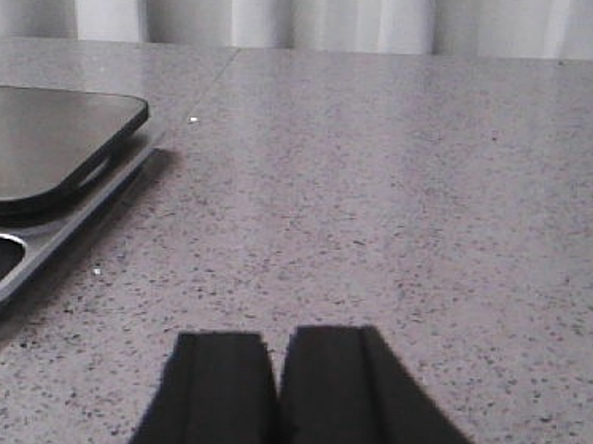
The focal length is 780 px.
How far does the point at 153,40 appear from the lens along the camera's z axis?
2.418 ft

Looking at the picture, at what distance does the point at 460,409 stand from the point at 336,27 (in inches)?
20.08

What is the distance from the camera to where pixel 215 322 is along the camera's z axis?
0.311 metres

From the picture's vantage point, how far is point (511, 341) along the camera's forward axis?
30.7 centimetres

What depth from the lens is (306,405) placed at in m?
0.092

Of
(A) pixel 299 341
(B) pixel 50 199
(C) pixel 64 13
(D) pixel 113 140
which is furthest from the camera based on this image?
(C) pixel 64 13

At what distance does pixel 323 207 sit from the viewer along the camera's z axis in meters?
0.408

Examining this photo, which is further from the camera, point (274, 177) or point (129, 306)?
point (274, 177)

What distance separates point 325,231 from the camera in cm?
38.4

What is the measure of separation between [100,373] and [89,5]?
20.87 inches

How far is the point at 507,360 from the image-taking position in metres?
0.297

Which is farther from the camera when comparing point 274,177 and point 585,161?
point 585,161

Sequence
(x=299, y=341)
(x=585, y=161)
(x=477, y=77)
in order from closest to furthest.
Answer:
(x=299, y=341) < (x=585, y=161) < (x=477, y=77)

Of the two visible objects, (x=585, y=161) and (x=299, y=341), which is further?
(x=585, y=161)

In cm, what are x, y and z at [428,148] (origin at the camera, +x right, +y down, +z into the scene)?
(8.2, -4.6, 48.9)

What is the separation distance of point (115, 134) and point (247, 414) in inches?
12.62

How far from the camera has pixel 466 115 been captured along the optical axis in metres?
0.552

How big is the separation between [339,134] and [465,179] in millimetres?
96

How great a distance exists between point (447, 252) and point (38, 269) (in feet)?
0.601

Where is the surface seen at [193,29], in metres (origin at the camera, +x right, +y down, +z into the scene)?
(-0.099, -0.185, 0.740)

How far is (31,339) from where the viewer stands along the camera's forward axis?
0.295m

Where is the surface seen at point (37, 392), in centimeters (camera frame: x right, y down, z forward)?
(-8.9, 5.8, 26.9)

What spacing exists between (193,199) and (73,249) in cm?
7.7
